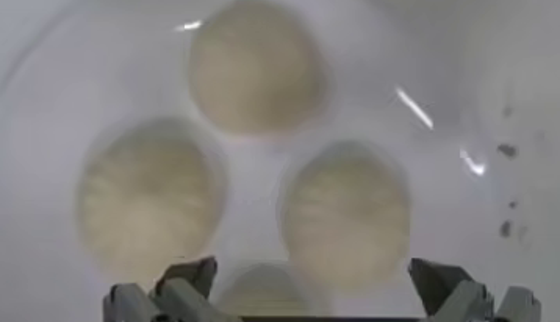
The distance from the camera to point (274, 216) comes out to 320 mm.
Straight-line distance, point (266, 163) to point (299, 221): 42 mm.
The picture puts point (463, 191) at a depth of 330 mm.
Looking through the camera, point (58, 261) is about 298 mm away.
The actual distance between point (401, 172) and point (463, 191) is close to 43 mm.
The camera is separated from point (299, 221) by 322 mm.
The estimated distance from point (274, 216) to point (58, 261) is 128 mm.
